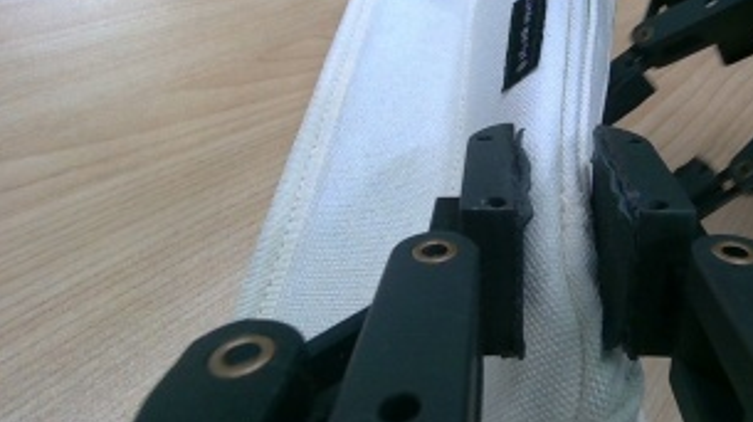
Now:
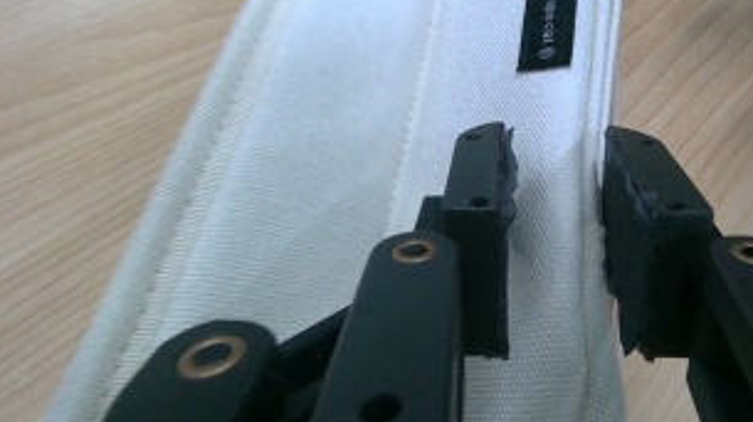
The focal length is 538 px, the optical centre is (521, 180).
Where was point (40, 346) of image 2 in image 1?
[133, 333]
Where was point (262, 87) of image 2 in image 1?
[317, 138]
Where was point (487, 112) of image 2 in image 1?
hidden
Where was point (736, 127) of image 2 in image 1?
hidden
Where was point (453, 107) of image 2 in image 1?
hidden
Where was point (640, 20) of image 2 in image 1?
hidden
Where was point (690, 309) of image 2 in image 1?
on the gripper
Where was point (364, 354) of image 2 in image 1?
on the gripper
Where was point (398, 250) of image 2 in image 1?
on the gripper
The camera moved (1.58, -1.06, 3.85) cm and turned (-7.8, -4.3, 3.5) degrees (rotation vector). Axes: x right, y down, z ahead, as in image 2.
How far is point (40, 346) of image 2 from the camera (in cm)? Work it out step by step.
Same point in image 1: (133, 333)
Lens distortion: small
Corrected for the turn = (133, 333) rotated by (7.8, 4.3, -3.5) degrees = (209, 271)
Disparity in x = 209 - 40 = 169 px
Pixels from centre = 209 - 521 = -312 px
Depth = (focal length × move right - pixels from centre × move ahead) / disparity = (538 × 1.58 - (-312) × 3.85) / 169 = (850.04 - (-1201.2)) / 169 = 2051.24 / 169 = 12.1 cm
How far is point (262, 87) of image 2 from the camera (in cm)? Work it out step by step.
Same point in image 1: (317, 138)
Lens distortion: small
Corrected for the turn = (317, 138) rotated by (7.8, 4.3, -3.5) degrees = (354, 76)
Disparity in x = 354 - 262 = 92 px
Pixels from centre = 354 - 521 = -167 px
Depth = (focal length × move right - pixels from centre × move ahead) / disparity = (538 × 1.58 - (-167) × 3.85) / 92 = (850.04 - (-642.95)) / 92 = 1492.99 / 92 = 16.2 cm
